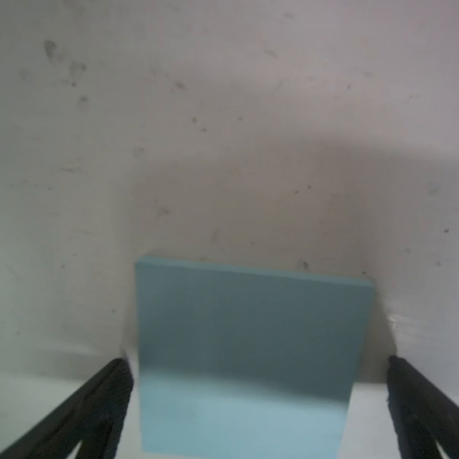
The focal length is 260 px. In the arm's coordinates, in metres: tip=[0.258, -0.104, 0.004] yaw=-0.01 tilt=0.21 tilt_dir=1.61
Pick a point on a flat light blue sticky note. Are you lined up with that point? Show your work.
Flat light blue sticky note: at (251, 318)
Going straight down, the gripper lands at: (264, 372)
Gap right in the picture: about -0.004 m
Gap up in the picture: about 0.025 m
Picture right, in the arm's axes = (cos(yaw), sin(yaw)) = (cos(-0.01), sin(-0.01)) = (1.000, -0.010)
Picture up, in the arm's axes = (-sin(yaw), cos(yaw)) = (0.010, 1.000)
Move = gap right * picture right + gap up * picture up = -0.004 * (1.000, -0.010) + 0.025 * (0.010, 1.000) = (-0.004, 0.025) m
New position = tip + move = (0.258, -0.104) + (-0.004, 0.025) = (0.254, -0.079) m
Length of the move = sqrt((-0.004)^2 + 0.025^2) = 0.025 m
Lined up (within 0.02 m)? 0.025 >= 0.02, so no
